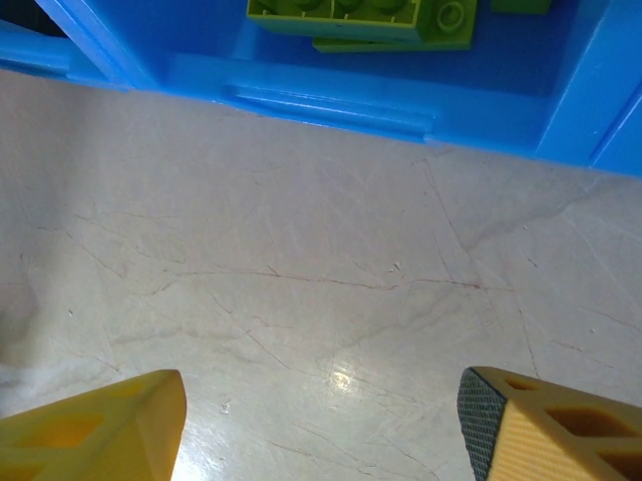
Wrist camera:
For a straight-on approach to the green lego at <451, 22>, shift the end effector 0.047 metres to the right and 0.081 metres up.
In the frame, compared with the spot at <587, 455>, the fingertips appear higher.
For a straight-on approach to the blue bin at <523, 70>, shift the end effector 0.074 metres to the right and 0.066 metres up.
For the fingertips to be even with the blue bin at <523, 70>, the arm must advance 0.089 metres.
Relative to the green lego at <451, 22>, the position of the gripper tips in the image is lower.
